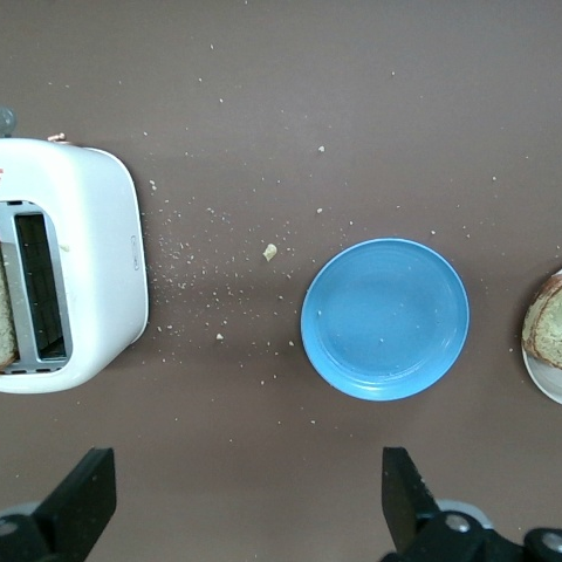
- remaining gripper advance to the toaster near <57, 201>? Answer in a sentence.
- Looking down the gripper's axis, the fingertips are behind the toaster near <57, 201> by 8.4 in.
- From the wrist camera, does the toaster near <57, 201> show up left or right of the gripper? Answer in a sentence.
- To grasp the toaster near <57, 201>, the jaws have to slide left.
